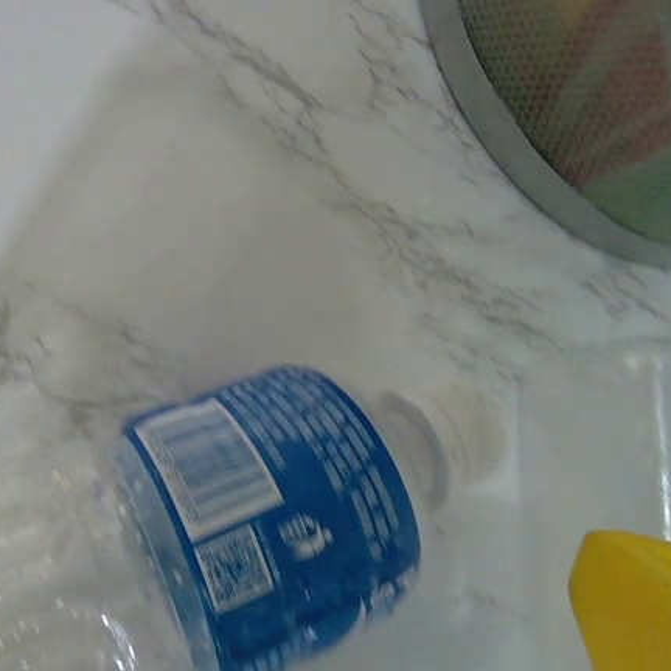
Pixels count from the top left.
What's the distance between the gripper's fingertips and the barcode? Answer in a sentence.
Measured at the fingertips, my distance to the barcode is 0.028 m.
How much reach is still needed along the approach axis to get level with the blue-labelled bottle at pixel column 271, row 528? Answer in a sentence.
The approach depth from the fingertips to the blue-labelled bottle is about 0.015 m.
